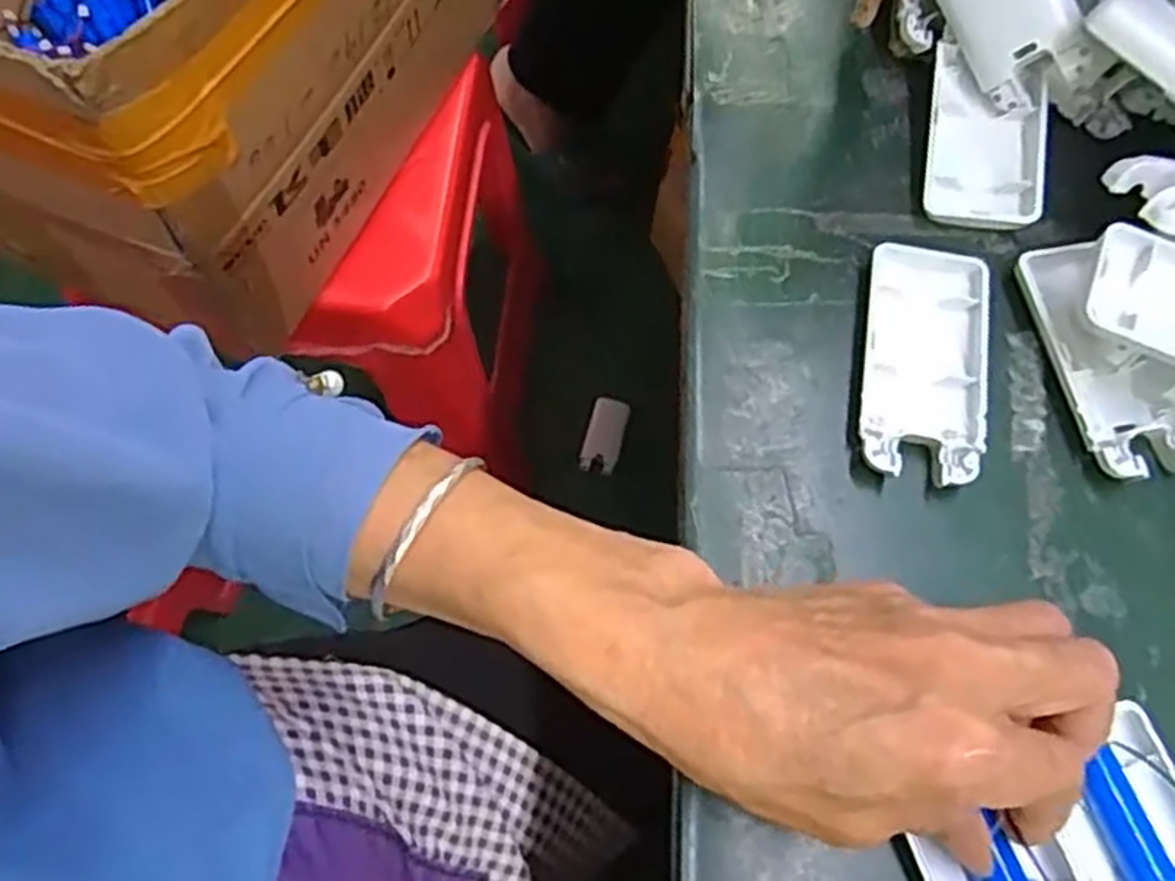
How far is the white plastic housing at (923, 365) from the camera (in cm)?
35.4
